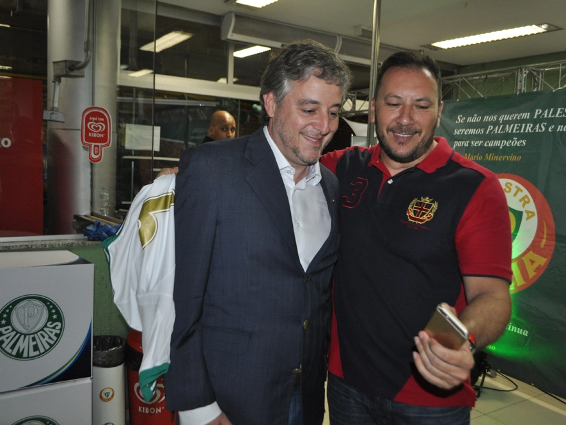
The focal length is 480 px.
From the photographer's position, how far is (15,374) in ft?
5.98

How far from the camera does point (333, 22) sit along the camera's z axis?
7.40 m

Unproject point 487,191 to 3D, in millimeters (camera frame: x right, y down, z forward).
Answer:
(611, -64, 1441)

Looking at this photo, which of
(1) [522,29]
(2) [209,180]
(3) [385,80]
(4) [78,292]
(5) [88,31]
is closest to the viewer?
(2) [209,180]

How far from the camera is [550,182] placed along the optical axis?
3.76 m

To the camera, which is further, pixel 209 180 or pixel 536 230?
pixel 536 230

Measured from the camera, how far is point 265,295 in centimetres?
132

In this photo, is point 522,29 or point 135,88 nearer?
point 135,88

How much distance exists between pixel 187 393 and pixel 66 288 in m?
0.95

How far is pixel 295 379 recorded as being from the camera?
4.60 feet

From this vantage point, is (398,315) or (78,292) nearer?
(398,315)

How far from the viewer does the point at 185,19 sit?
23.6 feet

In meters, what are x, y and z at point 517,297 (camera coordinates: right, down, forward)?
(1.95, 0.71, 4.00)

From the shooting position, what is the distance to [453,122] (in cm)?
452

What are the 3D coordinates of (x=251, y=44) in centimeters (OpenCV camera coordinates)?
(-53, -278, 786)

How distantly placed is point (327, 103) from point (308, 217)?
35cm

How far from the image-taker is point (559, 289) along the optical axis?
12.2ft

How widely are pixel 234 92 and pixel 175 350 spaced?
8.10 metres

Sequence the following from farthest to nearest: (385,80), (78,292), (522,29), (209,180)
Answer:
(522,29)
(78,292)
(385,80)
(209,180)

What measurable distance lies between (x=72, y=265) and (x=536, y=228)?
3.46 metres

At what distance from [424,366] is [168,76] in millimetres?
7926

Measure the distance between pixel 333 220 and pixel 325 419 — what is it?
2.27 m

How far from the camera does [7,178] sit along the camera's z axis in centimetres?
359
